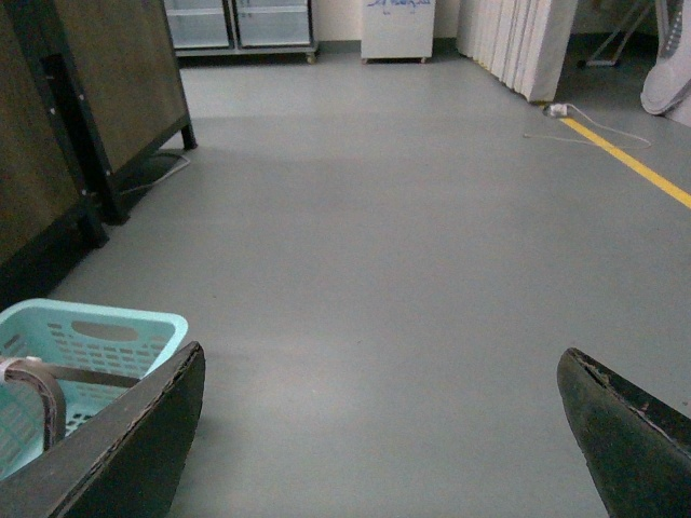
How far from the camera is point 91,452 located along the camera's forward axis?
2.58 inches

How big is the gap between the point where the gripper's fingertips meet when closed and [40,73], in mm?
1180

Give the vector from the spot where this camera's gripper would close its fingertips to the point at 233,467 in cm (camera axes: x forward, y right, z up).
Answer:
(53.9, -17.5, -28.2)

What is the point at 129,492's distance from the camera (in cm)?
7.0

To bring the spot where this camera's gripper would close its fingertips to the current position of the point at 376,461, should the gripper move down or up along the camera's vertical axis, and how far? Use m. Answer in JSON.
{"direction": "down", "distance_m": 0.274}

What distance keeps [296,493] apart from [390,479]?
13.6 cm

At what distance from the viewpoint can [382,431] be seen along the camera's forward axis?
68.3cm

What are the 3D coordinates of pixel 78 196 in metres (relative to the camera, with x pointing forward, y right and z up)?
(1.081, -0.679, 0.171)

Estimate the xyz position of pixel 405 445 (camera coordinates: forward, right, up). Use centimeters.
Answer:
(66.2, 9.2, -28.0)

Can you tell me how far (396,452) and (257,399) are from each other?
0.821 feet

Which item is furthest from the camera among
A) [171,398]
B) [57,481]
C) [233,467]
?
[233,467]

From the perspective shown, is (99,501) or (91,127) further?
(91,127)

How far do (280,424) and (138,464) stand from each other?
2.193 ft

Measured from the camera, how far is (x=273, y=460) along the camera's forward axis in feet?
2.120

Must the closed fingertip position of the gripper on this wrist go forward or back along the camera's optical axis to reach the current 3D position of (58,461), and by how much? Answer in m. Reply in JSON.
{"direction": "back", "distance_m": 0.036}

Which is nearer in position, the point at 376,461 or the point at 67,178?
the point at 376,461

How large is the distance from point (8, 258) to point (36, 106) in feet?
1.129

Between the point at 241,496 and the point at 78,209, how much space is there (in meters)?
0.852

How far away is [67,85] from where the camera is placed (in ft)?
3.335

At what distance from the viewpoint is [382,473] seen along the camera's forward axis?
0.631m

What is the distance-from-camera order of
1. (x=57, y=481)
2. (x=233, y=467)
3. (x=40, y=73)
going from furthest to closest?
(x=40, y=73), (x=233, y=467), (x=57, y=481)

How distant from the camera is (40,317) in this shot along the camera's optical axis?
0.612m

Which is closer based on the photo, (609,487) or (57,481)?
(57,481)

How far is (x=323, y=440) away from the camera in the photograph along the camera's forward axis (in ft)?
2.204

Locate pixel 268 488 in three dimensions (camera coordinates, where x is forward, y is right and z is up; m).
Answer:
(0.613, -0.111, -0.322)

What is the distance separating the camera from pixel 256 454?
25.77 inches

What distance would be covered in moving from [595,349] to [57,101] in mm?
1313
